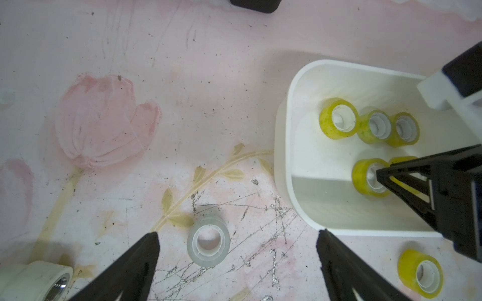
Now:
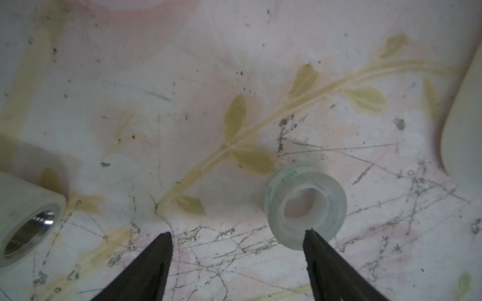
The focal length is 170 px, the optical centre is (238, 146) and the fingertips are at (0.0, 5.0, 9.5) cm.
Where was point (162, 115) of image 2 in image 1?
[128, 208]
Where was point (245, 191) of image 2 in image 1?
[179, 240]
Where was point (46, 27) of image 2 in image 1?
[71, 181]
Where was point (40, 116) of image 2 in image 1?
[63, 224]
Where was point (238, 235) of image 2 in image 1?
[180, 270]
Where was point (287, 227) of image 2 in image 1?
[201, 255]
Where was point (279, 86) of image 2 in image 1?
[187, 179]
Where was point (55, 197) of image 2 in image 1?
[67, 268]
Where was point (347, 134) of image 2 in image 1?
[229, 194]
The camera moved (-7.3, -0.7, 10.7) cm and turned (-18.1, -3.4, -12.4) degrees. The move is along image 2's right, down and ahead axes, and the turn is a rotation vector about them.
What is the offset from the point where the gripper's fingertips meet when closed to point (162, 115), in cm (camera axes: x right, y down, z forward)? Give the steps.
In image 1: (128, 208)
Lens distortion: small
Without the rotation = (128, 208) rotated by (18.1, 3.4, 12.4) degrees = (141, 129)
Parallax in x = 141 - 162 = -21 px
Pixels from centre = 141 - 238 = -97 px
Depth = (focal length * move right - pixels from centre * move ahead) / parallax = (170 * (-7.3) - (-97) * 10.7) / (-21) = (-1241 - (-1037.9)) / (-21) = -203.1 / (-21) = 9.7 cm
Right of the camera = (x - centre x) * depth / focal length = (162 - 238) * 9.7 / 170 = -4.3 cm
Down from the camera = (y - centre y) * depth / focal length = (115 - 146) * 9.7 / 170 = -1.8 cm
From the fingertips = (right, down, depth) - fingertips = (-4.3, -1.8, 9.7) - (0.0, 5.0, 9.5) = (-4.3, -6.8, 0.2) cm
Between the fingers? no
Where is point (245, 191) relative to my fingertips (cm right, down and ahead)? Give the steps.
In image 1: (179, 240)
Lens distortion: small
Without the rotation = (179, 240) rotated by (18.1, 3.4, 12.4) degrees = (184, 166)
Parallax in x = 184 - 245 = -61 px
Pixels from centre = 184 - 238 = -54 px
Depth = (focal length * move right - pixels from centre * move ahead) / parallax = (170 * (-7.3) - (-54) * 10.7) / (-61) = (-1241 - (-577.8)) / (-61) = -663.2 / (-61) = 10.9 cm
Right of the camera ~ 0.5 cm
Down from the camera ~ 2.7 cm
From the fingertips = (right, down, depth) - fingertips = (0.5, 2.7, 10.9) - (0.0, 5.0, 9.5) = (0.5, -2.3, 1.4) cm
Between the fingers? no
